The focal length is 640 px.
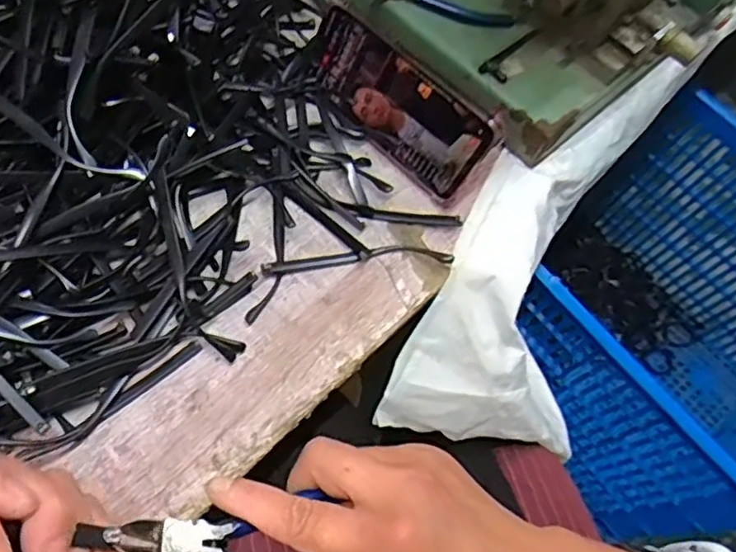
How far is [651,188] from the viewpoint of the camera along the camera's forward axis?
1.315 m

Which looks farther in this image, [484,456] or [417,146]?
[484,456]

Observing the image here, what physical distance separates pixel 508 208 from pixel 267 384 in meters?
0.234

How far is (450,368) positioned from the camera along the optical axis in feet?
1.641

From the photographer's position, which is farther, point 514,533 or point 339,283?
point 339,283

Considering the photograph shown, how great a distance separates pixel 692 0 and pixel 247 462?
53.5 centimetres

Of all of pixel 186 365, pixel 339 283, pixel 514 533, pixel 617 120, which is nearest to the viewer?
pixel 514 533

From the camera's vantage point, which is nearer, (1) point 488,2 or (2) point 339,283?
(2) point 339,283

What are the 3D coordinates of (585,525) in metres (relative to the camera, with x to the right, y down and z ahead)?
(0.177, 0.207, 0.576)

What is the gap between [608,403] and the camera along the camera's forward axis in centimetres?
97.8

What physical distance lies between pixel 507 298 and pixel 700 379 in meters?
1.014

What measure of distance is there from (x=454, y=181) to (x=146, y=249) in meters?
0.231

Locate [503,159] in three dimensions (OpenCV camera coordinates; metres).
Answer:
(0.106, -0.094, 0.534)

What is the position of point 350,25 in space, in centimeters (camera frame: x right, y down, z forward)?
(-1.4, -18.8, 47.8)

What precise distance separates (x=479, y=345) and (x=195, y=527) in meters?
0.294

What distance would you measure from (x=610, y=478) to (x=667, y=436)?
6.86 inches

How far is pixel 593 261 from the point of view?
1.391 metres

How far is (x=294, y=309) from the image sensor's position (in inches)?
17.65

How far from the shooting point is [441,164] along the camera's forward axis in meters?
0.490

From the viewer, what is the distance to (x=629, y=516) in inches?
43.73

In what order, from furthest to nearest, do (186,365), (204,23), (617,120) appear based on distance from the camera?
(617,120) → (204,23) → (186,365)

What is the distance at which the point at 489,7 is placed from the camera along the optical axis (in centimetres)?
55.9

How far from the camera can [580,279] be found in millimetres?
1376
